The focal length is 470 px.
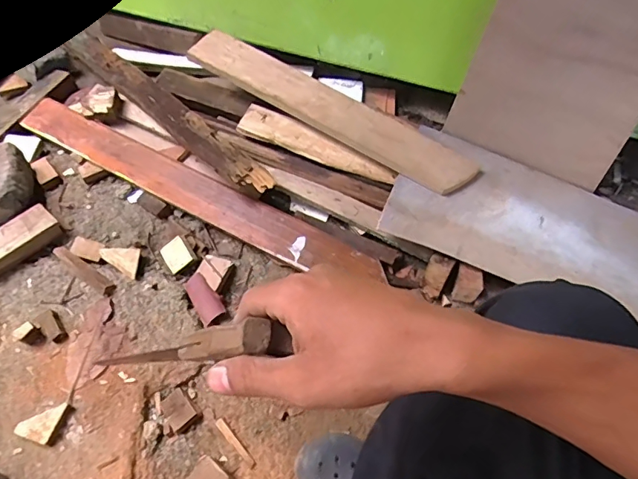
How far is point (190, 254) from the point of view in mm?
875

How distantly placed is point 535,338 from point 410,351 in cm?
7.0

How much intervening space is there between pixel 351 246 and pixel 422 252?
0.129 metres

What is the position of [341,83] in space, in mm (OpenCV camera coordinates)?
(50, -350, 1063)

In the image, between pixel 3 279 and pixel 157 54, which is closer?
pixel 3 279

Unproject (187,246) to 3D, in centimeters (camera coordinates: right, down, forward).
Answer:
(-24.5, 1.3, 88.0)

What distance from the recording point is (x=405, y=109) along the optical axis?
1.053 m

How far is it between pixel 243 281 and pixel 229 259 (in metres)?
0.055

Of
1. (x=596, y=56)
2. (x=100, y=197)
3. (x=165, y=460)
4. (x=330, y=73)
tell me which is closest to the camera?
(x=165, y=460)

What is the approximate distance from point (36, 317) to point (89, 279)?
101mm

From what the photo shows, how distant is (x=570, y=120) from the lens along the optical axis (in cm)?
92.8

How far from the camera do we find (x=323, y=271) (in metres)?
0.266

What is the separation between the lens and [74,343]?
31.19 inches

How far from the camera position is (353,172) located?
91.7 cm

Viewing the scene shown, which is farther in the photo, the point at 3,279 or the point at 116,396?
the point at 3,279

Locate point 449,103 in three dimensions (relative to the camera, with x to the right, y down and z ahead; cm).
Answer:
(27.7, -28.7, 99.9)

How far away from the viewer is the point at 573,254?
837mm

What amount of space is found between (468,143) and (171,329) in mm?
663

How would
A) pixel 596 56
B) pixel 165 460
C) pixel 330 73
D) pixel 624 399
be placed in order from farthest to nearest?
1. pixel 330 73
2. pixel 596 56
3. pixel 165 460
4. pixel 624 399

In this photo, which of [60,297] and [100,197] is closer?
[60,297]

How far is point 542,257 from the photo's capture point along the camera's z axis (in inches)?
32.55

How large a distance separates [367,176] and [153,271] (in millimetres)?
443

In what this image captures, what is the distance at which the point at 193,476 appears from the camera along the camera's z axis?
27.13 inches
